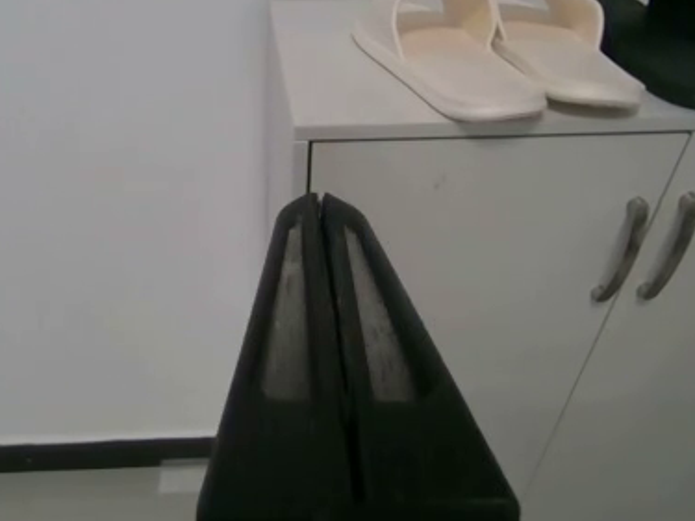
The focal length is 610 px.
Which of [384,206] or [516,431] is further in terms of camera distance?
[516,431]

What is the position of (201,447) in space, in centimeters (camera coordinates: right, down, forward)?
(-24.8, 31.5, 99.8)

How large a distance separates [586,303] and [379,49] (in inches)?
11.19

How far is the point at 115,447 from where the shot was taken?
3.306 ft

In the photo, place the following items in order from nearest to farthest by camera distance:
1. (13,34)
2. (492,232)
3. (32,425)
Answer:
(492,232) < (13,34) < (32,425)

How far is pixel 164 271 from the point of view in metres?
0.815

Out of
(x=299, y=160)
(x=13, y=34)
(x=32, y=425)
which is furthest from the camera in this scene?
(x=32, y=425)

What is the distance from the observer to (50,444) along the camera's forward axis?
986 mm

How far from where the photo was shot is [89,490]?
3.321ft

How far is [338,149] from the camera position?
1.325ft

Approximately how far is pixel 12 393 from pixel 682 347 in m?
0.913

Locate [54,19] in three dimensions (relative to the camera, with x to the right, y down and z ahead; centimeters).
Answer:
(-31.5, -26.0, 60.3)

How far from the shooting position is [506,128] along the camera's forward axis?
0.426m

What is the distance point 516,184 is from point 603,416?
33.9 centimetres

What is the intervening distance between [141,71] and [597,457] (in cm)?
68.2

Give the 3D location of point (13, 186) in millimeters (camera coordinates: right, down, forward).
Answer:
(-417, -92, 700)

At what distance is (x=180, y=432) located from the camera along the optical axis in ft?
3.390

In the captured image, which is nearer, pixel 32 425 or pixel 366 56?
pixel 366 56

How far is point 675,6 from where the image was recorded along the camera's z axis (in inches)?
21.43

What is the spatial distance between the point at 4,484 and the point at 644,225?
1056 mm

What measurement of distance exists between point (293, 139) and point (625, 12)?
0.365 metres

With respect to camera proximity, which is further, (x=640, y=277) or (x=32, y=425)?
(x=32, y=425)

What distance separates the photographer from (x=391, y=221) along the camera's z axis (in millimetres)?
452
